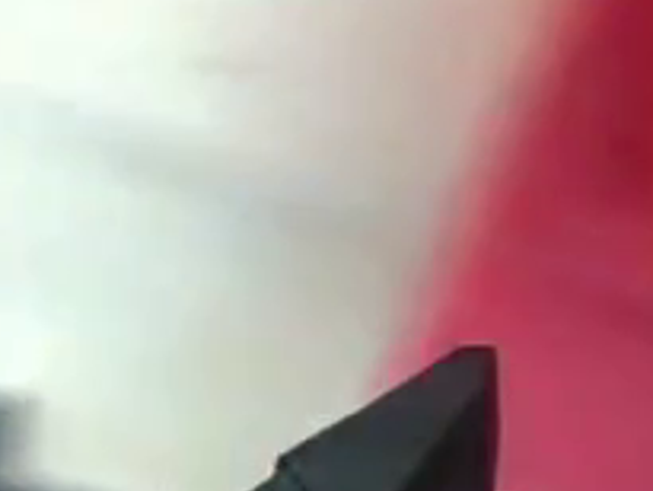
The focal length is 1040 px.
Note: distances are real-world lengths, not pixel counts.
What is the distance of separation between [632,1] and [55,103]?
108 mm

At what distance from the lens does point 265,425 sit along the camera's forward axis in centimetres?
23.4

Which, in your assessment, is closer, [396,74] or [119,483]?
[396,74]

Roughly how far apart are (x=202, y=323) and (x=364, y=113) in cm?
5.8

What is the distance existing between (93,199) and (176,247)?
1.8 cm

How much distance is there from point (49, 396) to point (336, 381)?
0.06 meters

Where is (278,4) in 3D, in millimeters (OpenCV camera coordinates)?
(-8, -43, 190)

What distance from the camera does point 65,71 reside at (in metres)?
0.20

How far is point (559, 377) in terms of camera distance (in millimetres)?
209

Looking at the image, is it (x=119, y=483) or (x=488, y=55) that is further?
(x=119, y=483)

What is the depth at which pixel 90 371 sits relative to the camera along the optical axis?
0.766 feet

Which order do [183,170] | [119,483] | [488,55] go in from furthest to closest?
[119,483]
[183,170]
[488,55]

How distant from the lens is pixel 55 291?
0.23 metres

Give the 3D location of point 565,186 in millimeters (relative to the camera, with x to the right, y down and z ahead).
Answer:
(46, -11, 194)

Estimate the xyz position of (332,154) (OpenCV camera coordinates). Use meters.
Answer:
(0.002, -0.017, 0.201)

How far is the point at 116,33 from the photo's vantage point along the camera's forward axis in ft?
0.65

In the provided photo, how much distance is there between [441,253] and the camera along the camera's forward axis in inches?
8.16

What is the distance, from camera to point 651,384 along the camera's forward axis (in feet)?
0.68

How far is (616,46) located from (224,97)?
0.07m

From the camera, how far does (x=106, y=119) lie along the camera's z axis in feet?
0.68

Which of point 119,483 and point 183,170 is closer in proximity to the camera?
point 183,170

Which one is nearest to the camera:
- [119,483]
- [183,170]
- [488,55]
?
[488,55]
